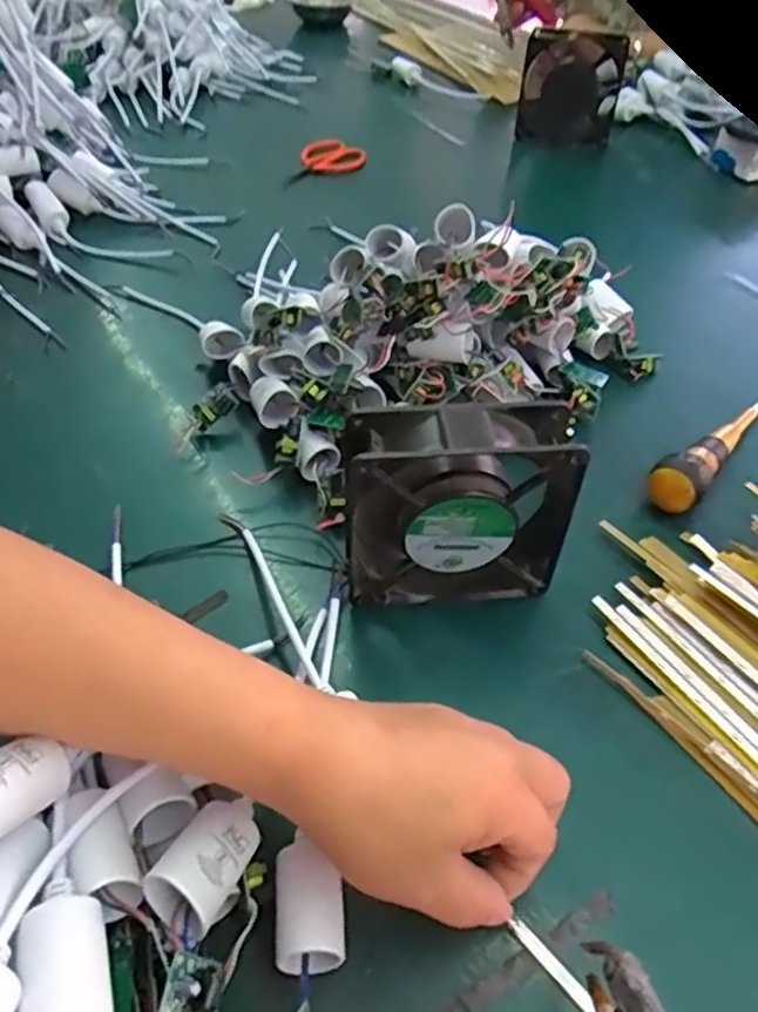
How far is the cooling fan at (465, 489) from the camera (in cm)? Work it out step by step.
Edge pixels: (342, 462), (589, 462)
Real size: about 13.7 cm
Apparent size = 589 - 342 = 247 px
Focal length: about 730 px
Depth = focal length * real size / apparent size = 730 * 13.7 / 247 = 40.5 cm
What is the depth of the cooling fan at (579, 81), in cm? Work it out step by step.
Edge pixels: (564, 27), (564, 148)
Real size: about 15.6 cm
Apparent size = 148 - 27 = 121 px
Depth = focal length * real size / apparent size = 730 * 15.6 / 121 = 94.1 cm
